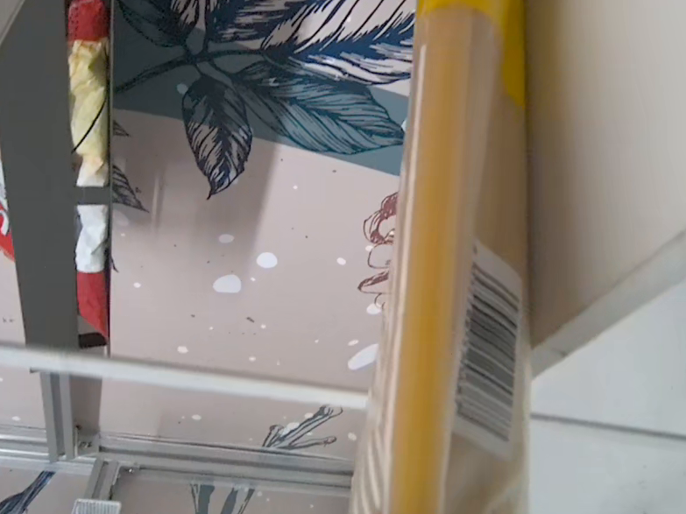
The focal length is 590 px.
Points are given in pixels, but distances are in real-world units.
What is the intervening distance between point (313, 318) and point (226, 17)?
14.30 inches

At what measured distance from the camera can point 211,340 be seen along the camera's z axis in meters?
0.773

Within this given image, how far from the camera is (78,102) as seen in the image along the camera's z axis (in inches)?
13.82

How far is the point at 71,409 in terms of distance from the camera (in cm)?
80.4

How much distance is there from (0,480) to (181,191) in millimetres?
527

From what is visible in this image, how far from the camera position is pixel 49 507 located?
869 mm

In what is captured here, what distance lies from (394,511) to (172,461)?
897mm

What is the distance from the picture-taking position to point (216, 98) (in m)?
0.535

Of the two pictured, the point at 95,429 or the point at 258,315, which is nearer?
the point at 258,315

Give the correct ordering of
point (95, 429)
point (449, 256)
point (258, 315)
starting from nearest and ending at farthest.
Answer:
1. point (449, 256)
2. point (258, 315)
3. point (95, 429)

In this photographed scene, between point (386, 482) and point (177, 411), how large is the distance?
838mm

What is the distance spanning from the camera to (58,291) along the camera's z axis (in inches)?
17.79

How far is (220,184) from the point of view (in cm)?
60.1

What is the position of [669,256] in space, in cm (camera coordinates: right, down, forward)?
(6.0, 0.0, 10.3)

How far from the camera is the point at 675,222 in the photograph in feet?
0.328

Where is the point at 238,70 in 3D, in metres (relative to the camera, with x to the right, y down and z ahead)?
(-0.087, -0.152, 0.514)

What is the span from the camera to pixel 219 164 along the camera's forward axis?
58.4 cm

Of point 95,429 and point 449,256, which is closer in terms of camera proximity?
point 449,256

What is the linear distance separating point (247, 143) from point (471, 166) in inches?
18.94

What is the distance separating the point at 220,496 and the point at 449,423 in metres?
0.911

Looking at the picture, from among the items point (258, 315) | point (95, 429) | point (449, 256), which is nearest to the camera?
point (449, 256)

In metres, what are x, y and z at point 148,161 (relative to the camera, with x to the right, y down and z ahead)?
(-0.182, -0.088, 0.585)
